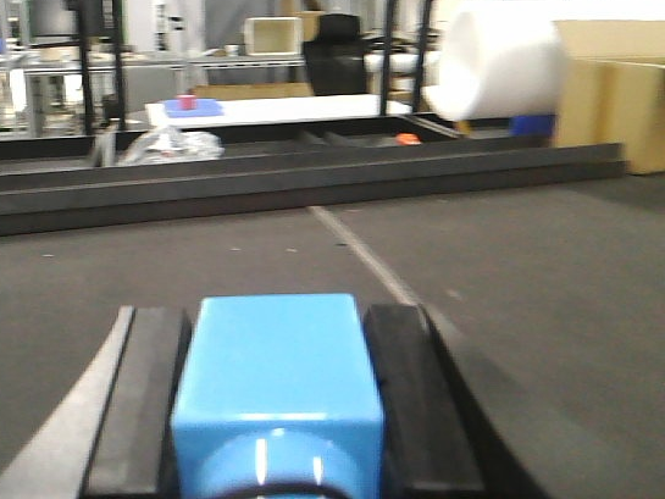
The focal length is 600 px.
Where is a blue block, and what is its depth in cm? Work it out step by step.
Pixel: (278, 402)
Opposite edges: (177, 396), (378, 396)
Span in pixels = 378 - 177 = 201 px
Actual span ~ 2.9 cm
Distance from the camera = focal length * actual span / span in pixels = 600 * 2.9 / 201 = 8.7 cm
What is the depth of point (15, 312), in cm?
81.1
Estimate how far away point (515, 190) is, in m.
1.289
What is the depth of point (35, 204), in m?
1.066
